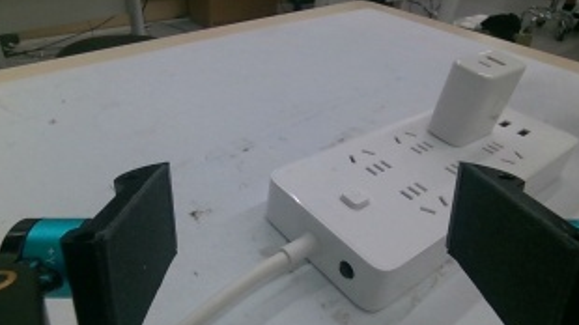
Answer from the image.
<question>If you subtract the horizontal image position of the white power strip from that of the plug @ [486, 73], measured from the left edge, is the result positive? Return JSON.</question>
<answer>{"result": "yes"}</answer>
<question>After a left-right flip of the image, is the plug to the left or right of the white power strip? Return JSON.</question>
<answer>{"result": "left"}</answer>
<question>When handing tools across in bottom-to-top image order, which of the white power strip or the plug passes over first? Return JSON.</question>
<answer>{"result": "the white power strip"}</answer>
